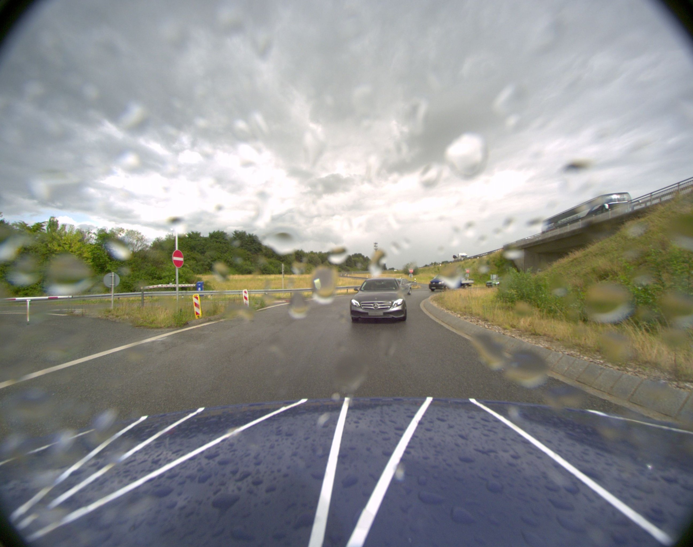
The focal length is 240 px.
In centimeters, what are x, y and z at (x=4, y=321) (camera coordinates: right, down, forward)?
(-1428, 186, 1011)

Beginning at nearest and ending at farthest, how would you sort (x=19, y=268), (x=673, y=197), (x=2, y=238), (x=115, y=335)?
(x=115, y=335) → (x=673, y=197) → (x=19, y=268) → (x=2, y=238)

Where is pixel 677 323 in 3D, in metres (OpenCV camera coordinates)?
(7.21, 1.02, 5.32)

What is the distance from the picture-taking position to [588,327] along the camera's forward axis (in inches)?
261

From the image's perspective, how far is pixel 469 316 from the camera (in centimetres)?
814

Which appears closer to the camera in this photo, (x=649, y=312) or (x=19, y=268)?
(x=649, y=312)

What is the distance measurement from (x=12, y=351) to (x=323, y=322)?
7.88 meters

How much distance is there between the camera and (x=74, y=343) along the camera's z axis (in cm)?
663

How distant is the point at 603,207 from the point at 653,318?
3069 cm

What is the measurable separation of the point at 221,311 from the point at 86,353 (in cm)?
561

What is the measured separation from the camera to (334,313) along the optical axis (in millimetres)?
10965

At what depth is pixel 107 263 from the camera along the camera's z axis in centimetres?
2673

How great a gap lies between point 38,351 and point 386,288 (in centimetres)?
1084

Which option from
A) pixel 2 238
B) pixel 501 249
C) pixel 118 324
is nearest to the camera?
pixel 118 324

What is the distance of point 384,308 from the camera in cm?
770

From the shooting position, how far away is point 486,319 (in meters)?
7.45

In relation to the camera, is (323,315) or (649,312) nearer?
(649,312)

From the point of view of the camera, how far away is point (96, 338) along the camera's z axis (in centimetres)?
719

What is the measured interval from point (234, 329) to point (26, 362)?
4292 millimetres

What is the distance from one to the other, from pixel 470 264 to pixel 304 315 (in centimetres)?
6439

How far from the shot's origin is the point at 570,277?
13112 millimetres

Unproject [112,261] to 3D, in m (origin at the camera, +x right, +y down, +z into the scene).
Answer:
(-26.60, -1.64, 27.53)

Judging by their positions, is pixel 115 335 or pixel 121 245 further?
pixel 121 245
